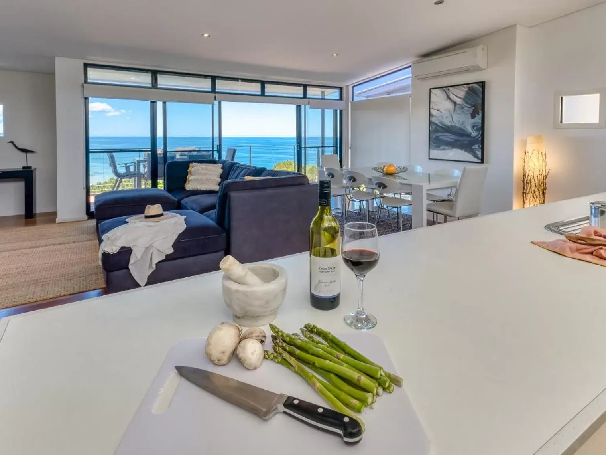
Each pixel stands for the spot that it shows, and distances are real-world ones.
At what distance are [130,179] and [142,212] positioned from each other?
7.83 feet

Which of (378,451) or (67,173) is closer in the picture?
(378,451)

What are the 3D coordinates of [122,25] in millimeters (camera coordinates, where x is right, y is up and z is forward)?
(-2081, 2327, 4359)

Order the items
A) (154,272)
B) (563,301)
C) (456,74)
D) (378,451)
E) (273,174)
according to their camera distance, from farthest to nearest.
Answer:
(456,74), (273,174), (154,272), (563,301), (378,451)

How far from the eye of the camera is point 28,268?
3719 millimetres

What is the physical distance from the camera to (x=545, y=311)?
0.83m

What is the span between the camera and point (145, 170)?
6580 millimetres

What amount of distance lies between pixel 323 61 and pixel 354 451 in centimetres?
660

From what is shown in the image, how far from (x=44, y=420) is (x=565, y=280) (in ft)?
3.76

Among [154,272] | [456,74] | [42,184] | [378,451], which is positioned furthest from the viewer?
[42,184]

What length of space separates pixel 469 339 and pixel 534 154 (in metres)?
5.31

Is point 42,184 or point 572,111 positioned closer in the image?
point 572,111

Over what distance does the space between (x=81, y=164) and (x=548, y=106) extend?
6.72m

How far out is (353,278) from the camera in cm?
102

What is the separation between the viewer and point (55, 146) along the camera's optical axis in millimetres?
6790

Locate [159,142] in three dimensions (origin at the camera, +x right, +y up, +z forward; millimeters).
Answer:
(-2480, 1473, 6606)

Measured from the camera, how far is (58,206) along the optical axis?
19.1 ft

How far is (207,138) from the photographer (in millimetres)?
7011

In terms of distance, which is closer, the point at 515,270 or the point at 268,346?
the point at 268,346

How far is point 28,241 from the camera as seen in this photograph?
4.78 m

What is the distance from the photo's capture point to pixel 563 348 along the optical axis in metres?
0.68

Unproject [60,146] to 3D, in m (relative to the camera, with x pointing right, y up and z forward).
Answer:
(-3.63, 1.22, 5.73)

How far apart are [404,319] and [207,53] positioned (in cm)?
588
